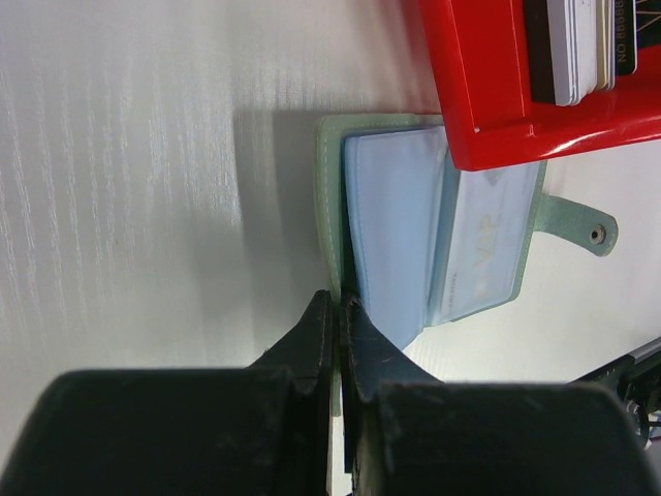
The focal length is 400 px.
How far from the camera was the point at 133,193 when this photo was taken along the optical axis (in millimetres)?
121

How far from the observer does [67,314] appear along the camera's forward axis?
0.398 feet

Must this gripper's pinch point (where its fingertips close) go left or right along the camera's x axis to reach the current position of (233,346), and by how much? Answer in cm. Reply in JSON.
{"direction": "left", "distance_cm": 4.0}

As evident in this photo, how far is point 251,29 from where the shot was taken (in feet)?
0.403

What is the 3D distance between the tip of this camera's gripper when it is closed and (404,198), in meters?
0.044

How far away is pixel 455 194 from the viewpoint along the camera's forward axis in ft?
0.558

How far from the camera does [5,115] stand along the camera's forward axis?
0.328 feet

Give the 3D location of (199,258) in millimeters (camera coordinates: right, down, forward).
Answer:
(-46, 3, 137)

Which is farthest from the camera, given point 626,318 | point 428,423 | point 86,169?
point 626,318

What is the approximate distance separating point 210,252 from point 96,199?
0.038 m

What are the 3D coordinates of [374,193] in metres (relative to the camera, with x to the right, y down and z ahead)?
(0.013, -0.018, 0.133)

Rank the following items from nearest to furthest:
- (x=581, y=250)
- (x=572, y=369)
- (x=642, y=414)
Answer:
(x=581, y=250) < (x=572, y=369) < (x=642, y=414)

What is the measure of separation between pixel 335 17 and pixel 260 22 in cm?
2.7

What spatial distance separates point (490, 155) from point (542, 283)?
0.150 m

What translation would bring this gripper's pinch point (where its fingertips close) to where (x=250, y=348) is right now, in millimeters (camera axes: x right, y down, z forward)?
(-35, 20, 9)

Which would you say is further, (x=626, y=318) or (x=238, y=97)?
(x=626, y=318)

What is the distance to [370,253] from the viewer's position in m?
0.140

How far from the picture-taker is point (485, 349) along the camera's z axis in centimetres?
24.6

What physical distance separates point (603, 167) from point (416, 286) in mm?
170

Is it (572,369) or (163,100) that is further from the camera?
(572,369)

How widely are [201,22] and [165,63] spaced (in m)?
0.016

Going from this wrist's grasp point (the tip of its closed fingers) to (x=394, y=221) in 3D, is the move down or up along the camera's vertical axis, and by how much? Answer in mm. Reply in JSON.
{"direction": "up", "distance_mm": 29}

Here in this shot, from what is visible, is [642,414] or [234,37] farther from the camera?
[642,414]

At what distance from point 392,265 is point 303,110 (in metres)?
0.064

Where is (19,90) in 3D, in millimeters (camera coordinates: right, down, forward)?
(-79, -40, 100)

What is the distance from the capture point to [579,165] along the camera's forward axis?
23.6 cm

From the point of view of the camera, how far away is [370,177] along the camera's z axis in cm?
13.0
